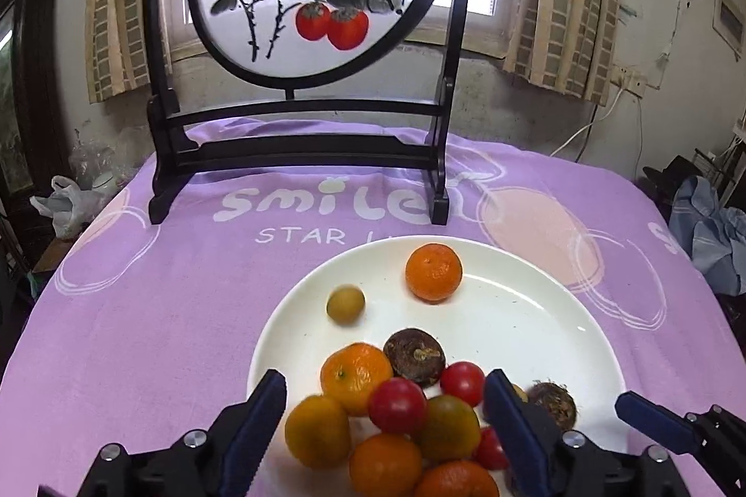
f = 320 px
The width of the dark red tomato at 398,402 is 1.1 inches.
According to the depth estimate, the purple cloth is 8.0 inches from the camera.
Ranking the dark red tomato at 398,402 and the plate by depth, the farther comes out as the plate.
